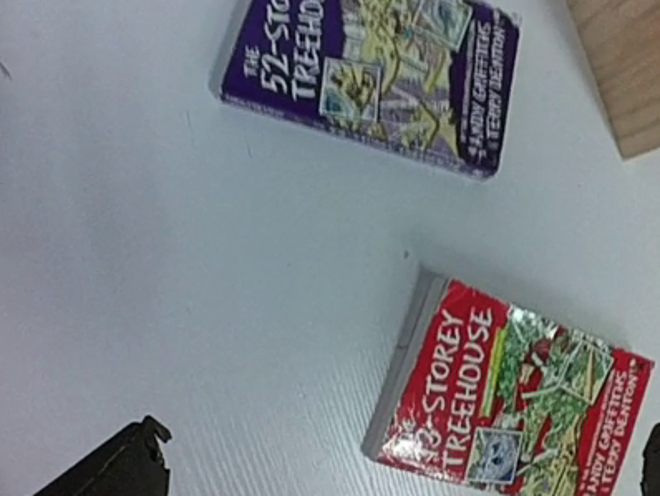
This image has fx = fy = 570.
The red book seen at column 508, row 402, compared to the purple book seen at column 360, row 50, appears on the right side in the image.
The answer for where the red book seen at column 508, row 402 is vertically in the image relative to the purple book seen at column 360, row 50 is down.
